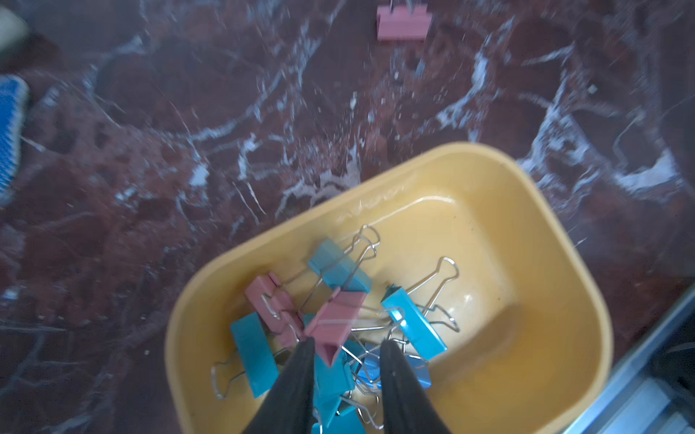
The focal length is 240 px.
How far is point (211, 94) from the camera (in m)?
0.236
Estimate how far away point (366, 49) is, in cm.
24.9
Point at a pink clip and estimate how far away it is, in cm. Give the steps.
Pixel: (399, 24)
Opposite edges: (377, 23), (430, 22)
Span in pixels = sqrt((430 - 377)^2 + (23 - 22)^2) = 53 px
Actual span ≈ 5.3 cm
Distance from the camera = focal length * actual span / span in pixels = 240 * 5.3 / 53 = 24.0 cm
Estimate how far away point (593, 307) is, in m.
0.146
